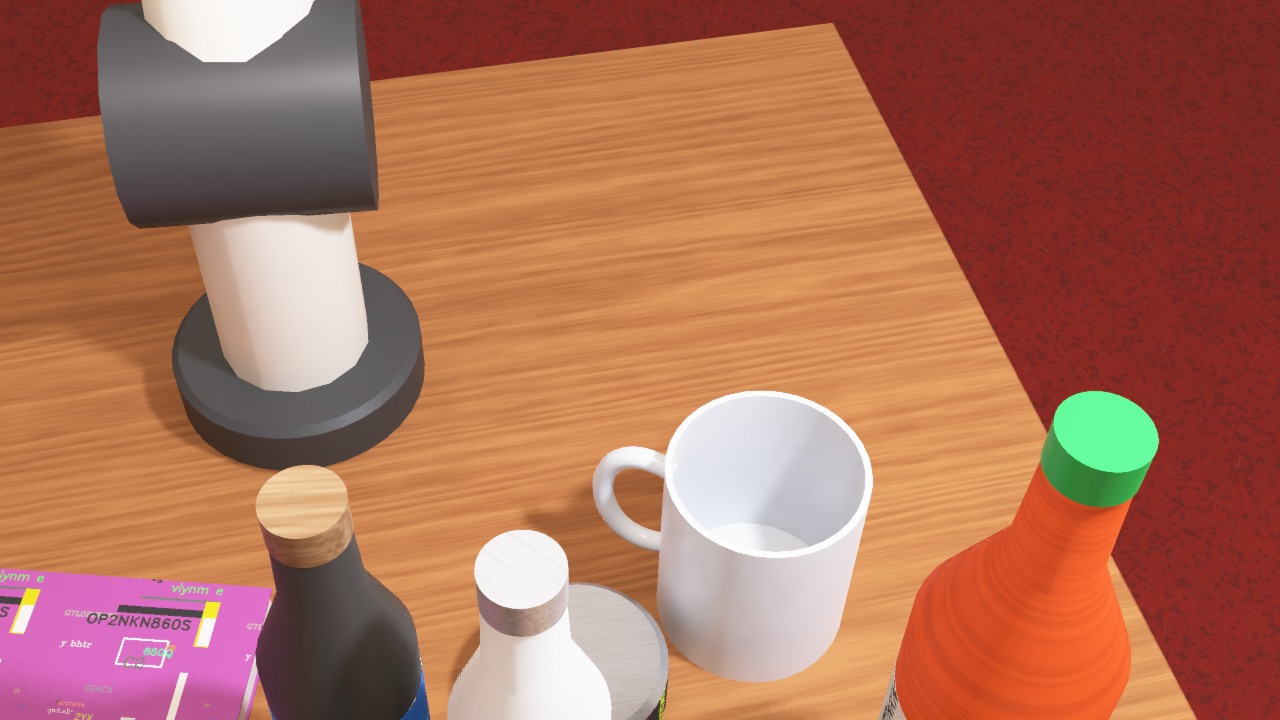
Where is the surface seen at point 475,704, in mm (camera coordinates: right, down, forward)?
(-57, 120, 531)

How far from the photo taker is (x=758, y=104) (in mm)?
1002

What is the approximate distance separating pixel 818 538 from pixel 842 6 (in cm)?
156.9

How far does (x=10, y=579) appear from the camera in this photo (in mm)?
728

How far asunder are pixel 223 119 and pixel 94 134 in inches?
14.31

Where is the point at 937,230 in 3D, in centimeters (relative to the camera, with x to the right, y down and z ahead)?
(18.1, -7.9, 92.8)

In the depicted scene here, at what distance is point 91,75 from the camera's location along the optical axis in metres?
2.046

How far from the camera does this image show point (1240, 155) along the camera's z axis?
2002mm

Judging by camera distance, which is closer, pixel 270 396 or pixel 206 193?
pixel 206 193

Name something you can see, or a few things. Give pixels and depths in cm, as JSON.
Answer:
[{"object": "mug", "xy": [759, 502], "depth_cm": 76.3}]

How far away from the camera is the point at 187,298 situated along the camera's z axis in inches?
34.43

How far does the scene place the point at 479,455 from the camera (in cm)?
80.6

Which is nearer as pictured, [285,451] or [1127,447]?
[1127,447]

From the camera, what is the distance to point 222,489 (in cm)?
78.7

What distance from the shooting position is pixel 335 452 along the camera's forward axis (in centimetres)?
78.9

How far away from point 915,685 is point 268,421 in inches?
15.10

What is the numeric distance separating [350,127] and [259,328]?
143mm

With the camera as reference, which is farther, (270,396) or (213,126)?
(270,396)
